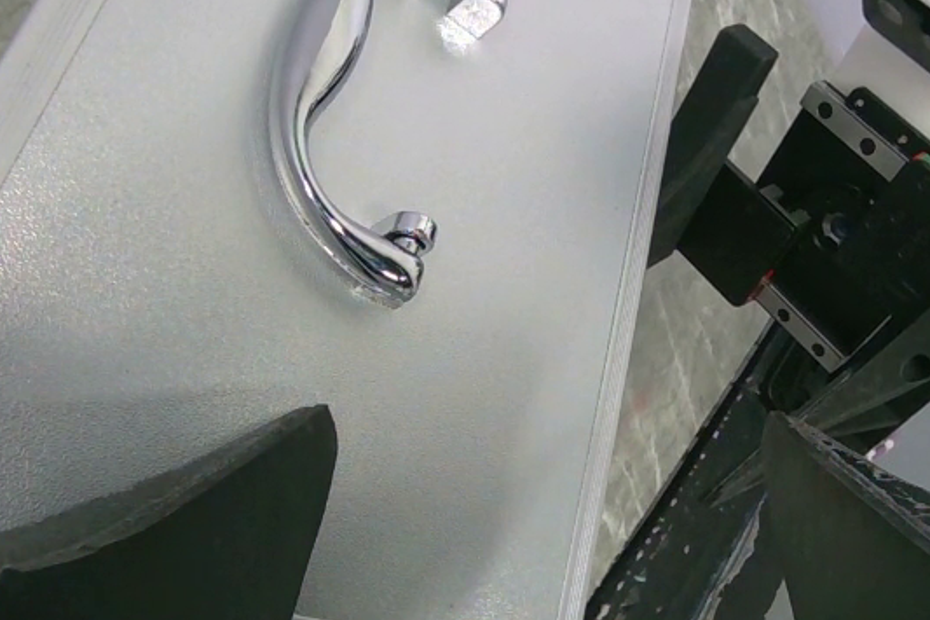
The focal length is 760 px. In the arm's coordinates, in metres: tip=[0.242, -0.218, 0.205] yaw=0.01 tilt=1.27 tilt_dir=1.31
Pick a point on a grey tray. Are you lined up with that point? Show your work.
Grey tray: at (107, 310)
Spot straight below the gripper: (451, 446)
Gap right in the image ≈ -0.074 m
Gap up in the image ≈ 0.016 m
Image right, in the arm's axes = (cos(yaw), sin(yaw)) = (cos(0.01), sin(0.01)) = (1.000, 0.010)
Image up, in the arm's axes = (-sin(yaw), cos(yaw)) = (-0.010, 1.000)
Move = gap right · image right + gap up · image up = -0.074 · (1.000, 0.010) + 0.016 · (-0.010, 1.000) = (-0.074, 0.015) m
Target = tip + move = (0.242, -0.218) + (-0.074, 0.015) = (0.168, -0.203) m
Distance to move = √((-0.074)² + 0.015²) = 0.076 m
Lined up (within 0.02 m)? 0.076 ≥ 0.02, so no
